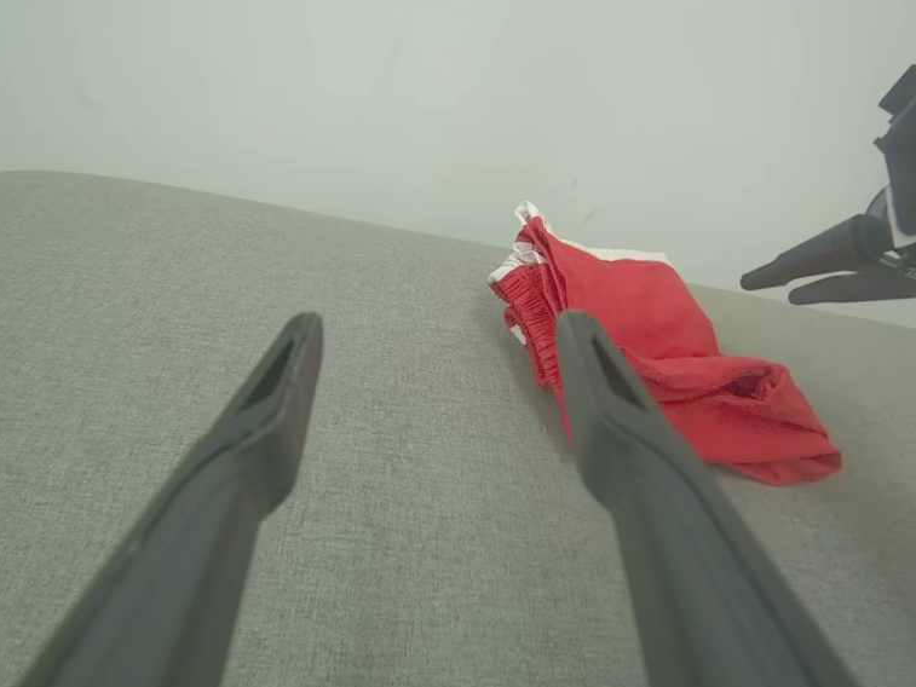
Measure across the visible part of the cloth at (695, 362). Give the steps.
Physical span ≈ 18.6 cm
Opposite edges: (490, 276), (813, 412)
Span in the image = √((813 − 490)² + (412 − 276)²) = 350 px
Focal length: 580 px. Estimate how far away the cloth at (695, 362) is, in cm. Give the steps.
Depth = focal length × physical span ÷ span in the image = 580 × 18.6 ÷ 350 = 30.8 cm
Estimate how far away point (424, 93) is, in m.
0.645
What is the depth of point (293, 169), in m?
0.679
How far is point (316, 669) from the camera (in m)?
0.191
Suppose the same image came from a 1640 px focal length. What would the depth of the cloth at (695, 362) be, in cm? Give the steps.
Depth = focal length × physical span ÷ span in the image = 1640 × 18.6 ÷ 350 = 87.2 cm
